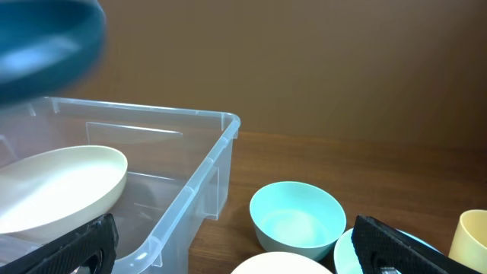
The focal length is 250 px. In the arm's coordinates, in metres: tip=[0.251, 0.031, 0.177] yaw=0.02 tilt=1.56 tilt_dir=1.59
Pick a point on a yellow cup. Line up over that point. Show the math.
Yellow cup: pixel (469, 244)
Where the gripper would land: below the image
Error right in the image ≈ 0.218 m
Error up in the image ≈ 0.099 m
Image right, in the arm's axes = (cos(yaw), sin(yaw)) = (cos(0.02), sin(0.02)) = (1.000, 0.020)
Image up, in the arm's axes = (-sin(yaw), cos(yaw)) = (-0.020, 1.000)
Move = error right · image right + error up · image up = 0.218 · (1.000, 0.020) + 0.099 · (-0.020, 1.000) = (0.216, 0.103) m
Target = tip + move = (0.251, 0.031) + (0.216, 0.103) = (0.467, 0.134) m
Distance to move = √(0.216² + 0.103²) = 0.239 m
Lined up already (within 0.02 m)? 0.239 ≥ 0.02, so no
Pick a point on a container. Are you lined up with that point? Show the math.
Container: pixel (175, 141)
Where the gripper would land: below the image
Error right in the image ≈ -0.109 m
Error up in the image ≈ 0.293 m
Image right, in the arm's axes = (cos(yaw), sin(yaw)) = (cos(0.02), sin(0.02)) = (1.000, 0.020)
Image up, in the arm's axes = (-sin(yaw), cos(yaw)) = (-0.020, 1.000)
Move = error right · image right + error up · image up = -0.109 · (1.000, 0.020) + 0.293 · (-0.020, 1.000) = (-0.115, 0.291) m
Target = tip + move = (0.251, 0.031) + (-0.115, 0.291) = (0.136, 0.322) m
Distance to move = √((-0.115)² + 0.291²) = 0.313 m
Lined up (within 0.02 m)? 0.313 ≥ 0.02, so no
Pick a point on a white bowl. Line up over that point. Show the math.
White bowl: pixel (62, 186)
Where the gripper would land: below the image
Error right in the image ≈ -0.280 m
Error up in the image ≈ 0.241 m
Image right, in the arm's axes = (cos(yaw), sin(yaw)) = (cos(0.02), sin(0.02)) = (1.000, 0.020)
Image up, in the arm's axes = (-sin(yaw), cos(yaw)) = (-0.020, 1.000)
Move = error right · image right + error up · image up = -0.280 · (1.000, 0.020) + 0.241 · (-0.020, 1.000) = (-0.285, 0.235) m
Target = tip + move = (0.251, 0.031) + (-0.285, 0.235) = (-0.034, 0.266) m
Distance to move = √((-0.285)² + 0.235²) = 0.369 m
Lined up already (within 0.02 m)? 0.369 ≥ 0.02, so no
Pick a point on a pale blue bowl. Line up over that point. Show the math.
Pale blue bowl: pixel (297, 212)
Where the gripper would land: below the image
Error right in the image ≈ 0.083 m
Error up in the image ≈ 0.211 m
Image right, in the arm's axes = (cos(yaw), sin(yaw)) = (cos(0.02), sin(0.02)) = (1.000, 0.020)
Image up, in the arm's axes = (-sin(yaw), cos(yaw)) = (-0.020, 1.000)
Move = error right · image right + error up · image up = 0.083 · (1.000, 0.020) + 0.211 · (-0.020, 1.000) = (0.079, 0.213) m
Target = tip + move = (0.251, 0.031) + (0.079, 0.213) = (0.330, 0.244) m
Distance to move = √(0.079² + 0.213²) = 0.227 m
Lined up already (within 0.02 m)? 0.227 ≥ 0.02, so no
